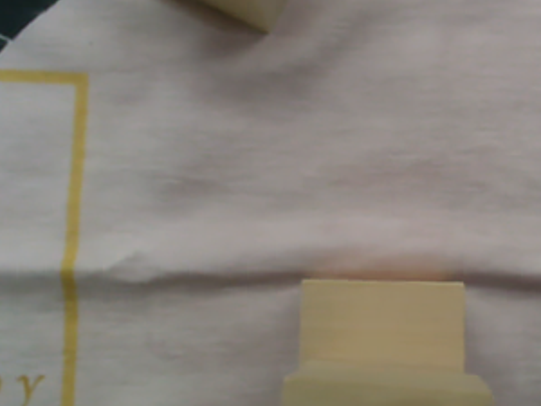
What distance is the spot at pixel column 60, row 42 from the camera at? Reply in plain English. About 37.7cm.
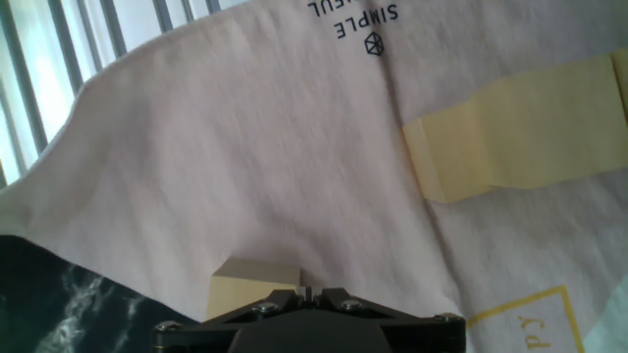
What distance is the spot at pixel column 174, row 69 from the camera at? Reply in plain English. About 34.3cm.
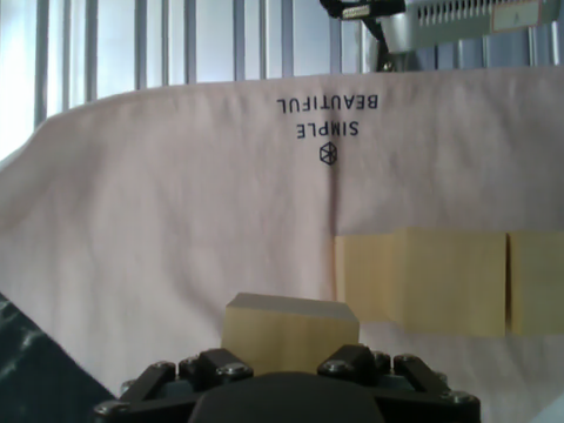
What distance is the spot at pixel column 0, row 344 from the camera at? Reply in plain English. About 42.5cm.
